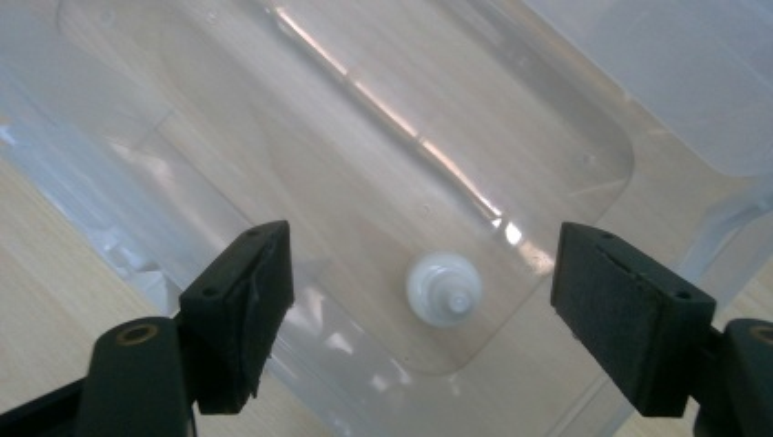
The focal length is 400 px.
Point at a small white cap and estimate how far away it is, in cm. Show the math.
Position in the image: (443, 277)
Edge pixels: (407, 290), (480, 290)
Span in the image = 480 - 407 = 73 px
Actual span ≈ 3.9 cm
Distance = focal length · actual span / span in the image = 400 · 3.9 / 73 = 21.4 cm
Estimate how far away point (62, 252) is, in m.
0.22
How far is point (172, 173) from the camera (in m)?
0.22
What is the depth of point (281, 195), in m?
0.22
